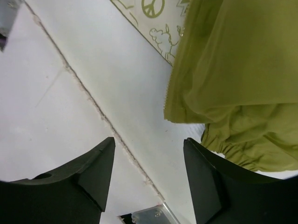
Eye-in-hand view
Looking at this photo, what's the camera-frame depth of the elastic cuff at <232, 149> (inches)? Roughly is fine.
Somewhere near 8 inches.
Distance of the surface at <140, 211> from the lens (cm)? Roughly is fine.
Roughly 34 centimetres from the viewpoint.
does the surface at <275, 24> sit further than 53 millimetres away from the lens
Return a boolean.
True
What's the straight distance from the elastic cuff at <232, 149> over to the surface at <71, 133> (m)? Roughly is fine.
That's roughly 0.29 metres.
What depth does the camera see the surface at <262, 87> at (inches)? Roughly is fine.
5 inches.
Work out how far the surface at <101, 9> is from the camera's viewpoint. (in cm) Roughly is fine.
About 25 centimetres from the camera.
